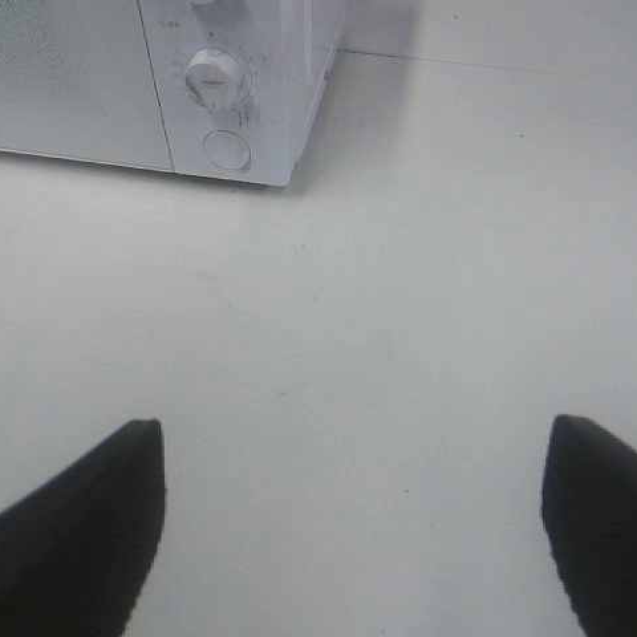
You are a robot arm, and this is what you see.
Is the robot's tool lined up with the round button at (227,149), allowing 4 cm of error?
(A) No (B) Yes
A
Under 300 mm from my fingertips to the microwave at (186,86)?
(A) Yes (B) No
B
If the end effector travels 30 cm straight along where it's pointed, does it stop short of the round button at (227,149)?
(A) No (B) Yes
B
